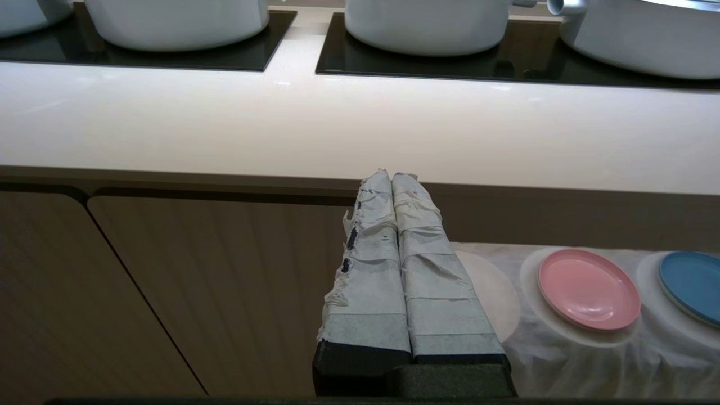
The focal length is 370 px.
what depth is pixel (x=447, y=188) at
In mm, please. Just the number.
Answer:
390
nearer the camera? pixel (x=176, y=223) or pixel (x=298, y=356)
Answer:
pixel (x=176, y=223)
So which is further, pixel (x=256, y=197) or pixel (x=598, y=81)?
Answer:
pixel (x=598, y=81)
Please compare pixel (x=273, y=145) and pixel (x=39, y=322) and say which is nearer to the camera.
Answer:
pixel (x=273, y=145)
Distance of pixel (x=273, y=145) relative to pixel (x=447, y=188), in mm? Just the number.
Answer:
206
